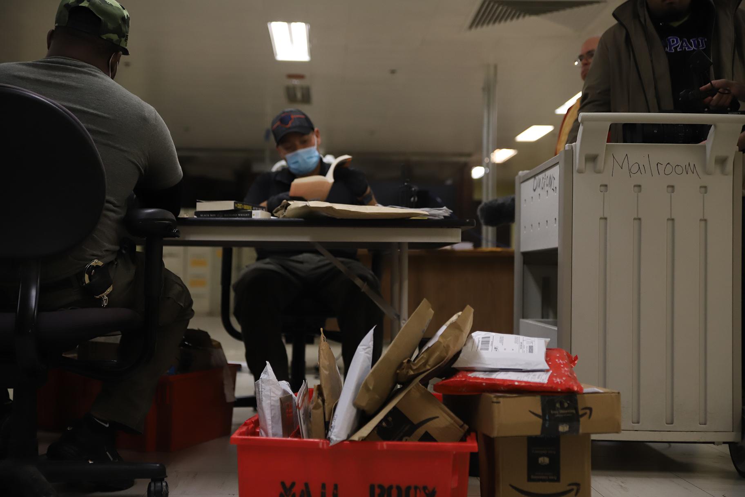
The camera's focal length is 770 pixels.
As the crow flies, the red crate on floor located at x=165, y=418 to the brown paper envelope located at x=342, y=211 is 3 ft.
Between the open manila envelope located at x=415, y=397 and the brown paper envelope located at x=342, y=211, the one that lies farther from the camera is the brown paper envelope.
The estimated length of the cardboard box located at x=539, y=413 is 1 ft.
